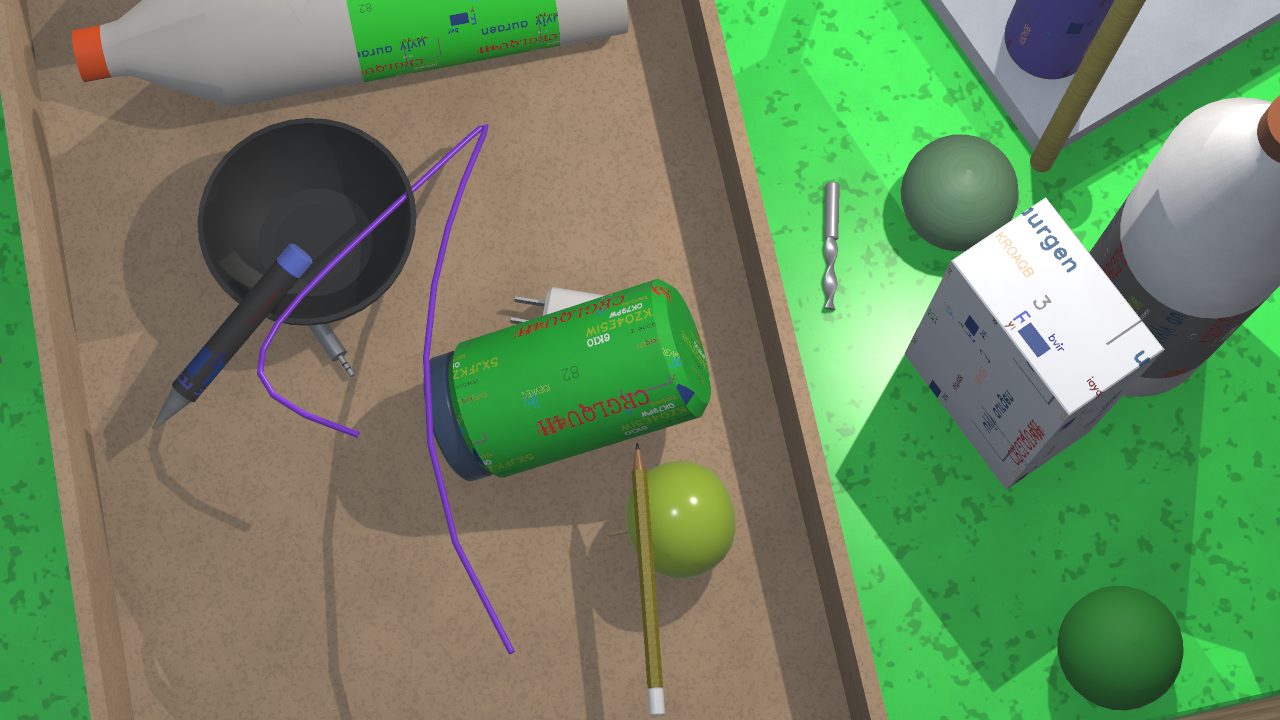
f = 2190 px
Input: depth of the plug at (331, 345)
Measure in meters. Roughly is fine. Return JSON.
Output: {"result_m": 1.2}
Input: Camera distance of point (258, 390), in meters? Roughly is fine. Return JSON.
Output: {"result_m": 1.2}
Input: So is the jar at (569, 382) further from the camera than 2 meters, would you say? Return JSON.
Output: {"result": false}
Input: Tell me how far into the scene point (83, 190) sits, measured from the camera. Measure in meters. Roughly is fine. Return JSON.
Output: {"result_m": 1.3}
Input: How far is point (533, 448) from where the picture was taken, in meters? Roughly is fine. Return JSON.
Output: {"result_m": 1.2}
